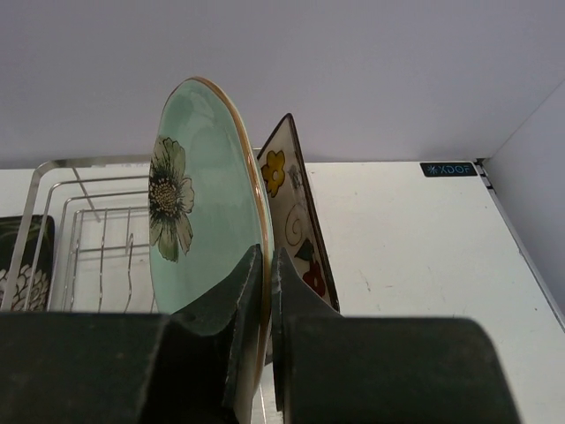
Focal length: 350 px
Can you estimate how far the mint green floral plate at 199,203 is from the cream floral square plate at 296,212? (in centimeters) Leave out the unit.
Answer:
11.1
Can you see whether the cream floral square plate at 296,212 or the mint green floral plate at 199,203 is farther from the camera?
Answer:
cream floral square plate
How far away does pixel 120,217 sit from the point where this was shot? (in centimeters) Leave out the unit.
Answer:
50.8
